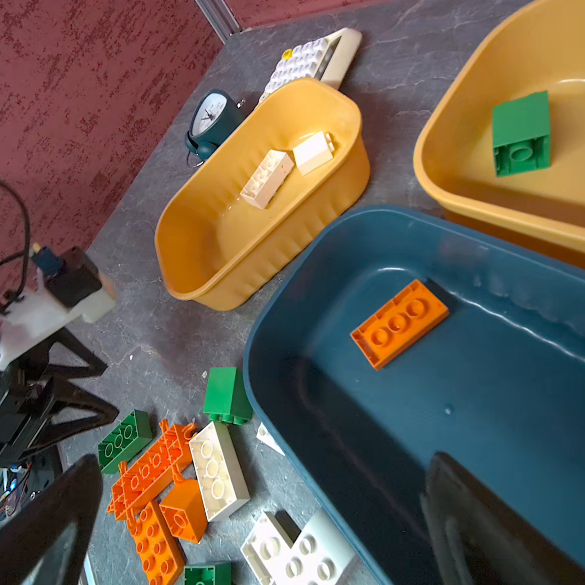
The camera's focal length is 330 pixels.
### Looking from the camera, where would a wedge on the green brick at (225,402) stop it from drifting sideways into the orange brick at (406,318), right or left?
right

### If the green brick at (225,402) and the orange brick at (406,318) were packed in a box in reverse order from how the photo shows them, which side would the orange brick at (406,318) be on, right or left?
left

